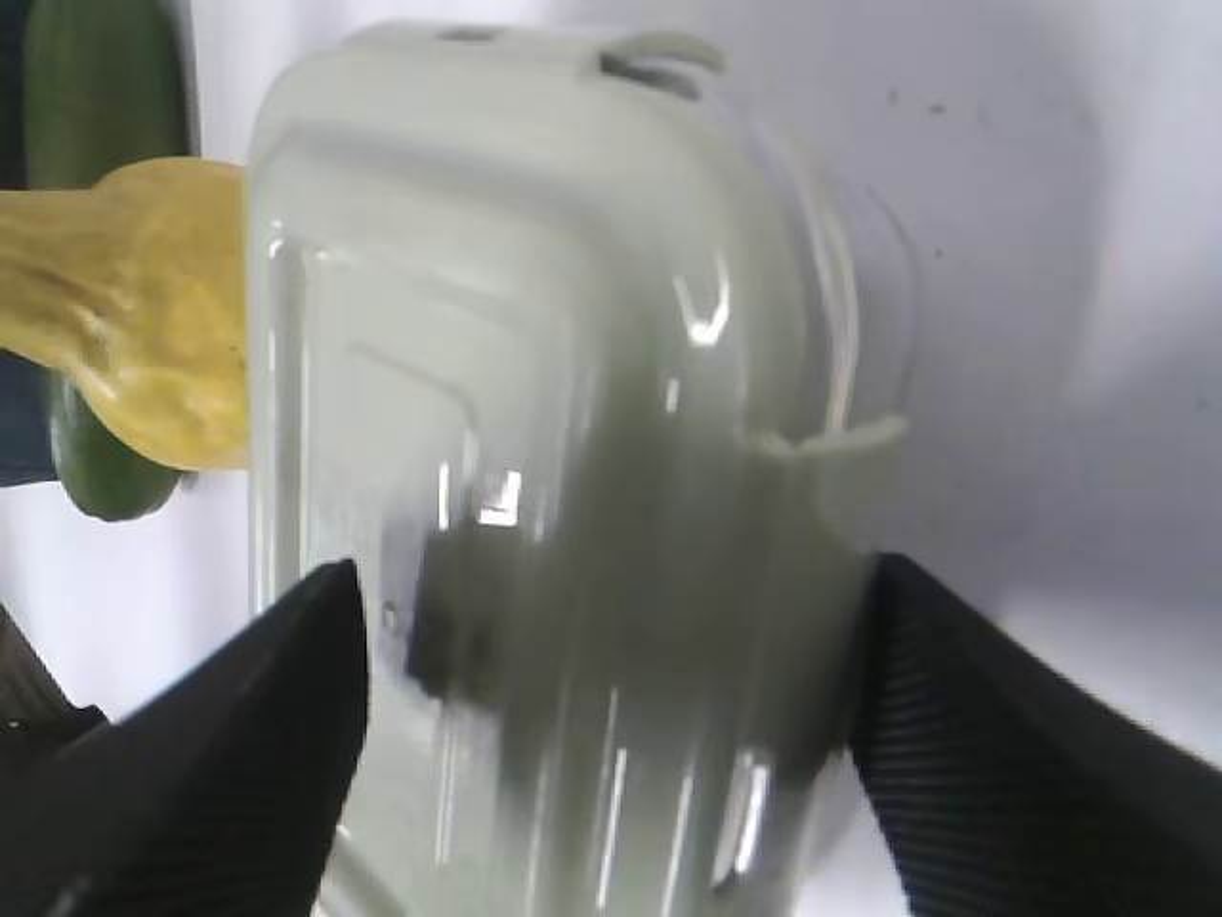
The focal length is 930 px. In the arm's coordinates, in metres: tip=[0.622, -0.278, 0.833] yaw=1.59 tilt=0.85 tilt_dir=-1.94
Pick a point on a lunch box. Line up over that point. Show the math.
Lunch box: at (554, 365)
Going straight down, the gripper lands at: (606, 620)
Gap right in the picture ≈ 0.015 m, after correcting for the viewing angle (in raw pixels, the point is left of the landing spot)
Gap up in the picture ≈ 0.035 m
Picture right, in the arm's axes = (cos(yaw), sin(yaw)) = (cos(1.59), sin(1.59)) = (-0.019, 1.000)
Picture up, in the arm's axes = (-sin(yaw), cos(yaw)) = (-1.000, -0.019)
Move = gap right · picture right + gap up · picture up = 0.015 · (-0.019, 1.000) + 0.035 · (-1.000, -0.019) = (-0.035, 0.014) m
Goal = tip + move = (0.622, -0.278) + (-0.035, 0.014) = (0.587, -0.264) m
Distance to move = √((-0.035)² + 0.014²) = 0.038 m
Lined up before moving (within 0.02 m)? 0.038 ≥ 0.02, so no
